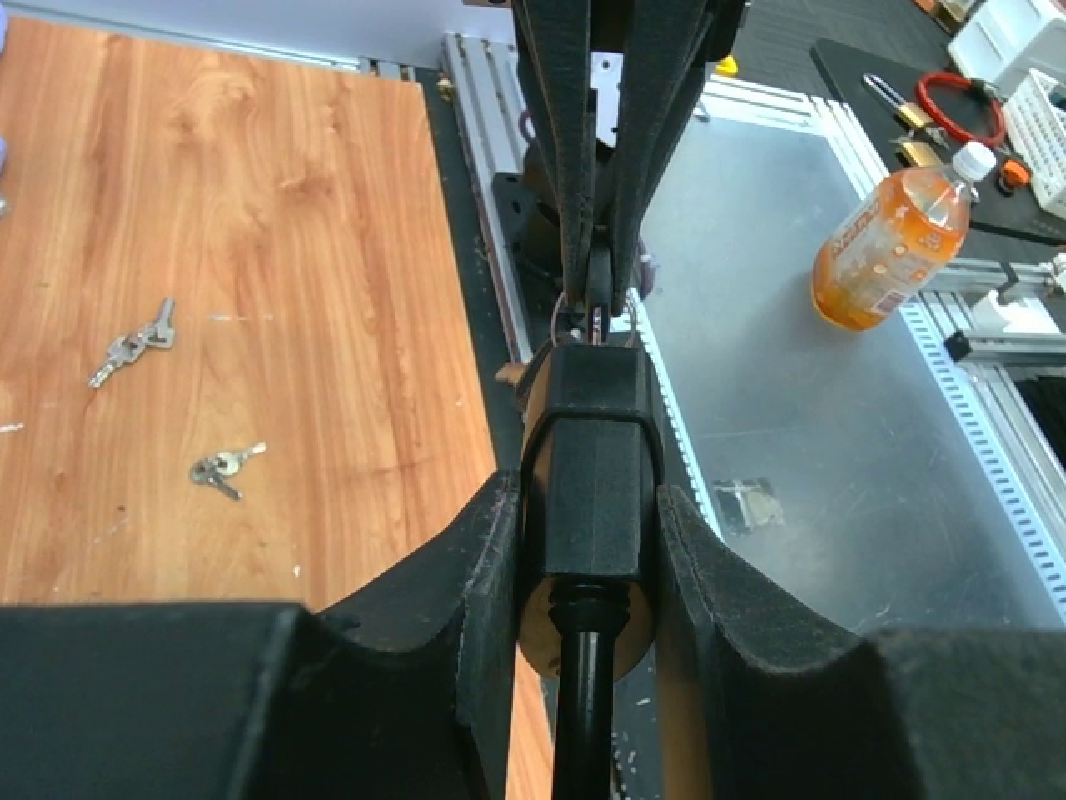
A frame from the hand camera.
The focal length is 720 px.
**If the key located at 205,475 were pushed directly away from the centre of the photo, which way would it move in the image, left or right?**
left

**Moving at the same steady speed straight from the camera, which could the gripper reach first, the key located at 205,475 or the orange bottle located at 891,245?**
the key

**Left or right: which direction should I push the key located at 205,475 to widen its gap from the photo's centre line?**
left

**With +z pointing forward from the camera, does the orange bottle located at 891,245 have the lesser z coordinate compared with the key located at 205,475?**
no

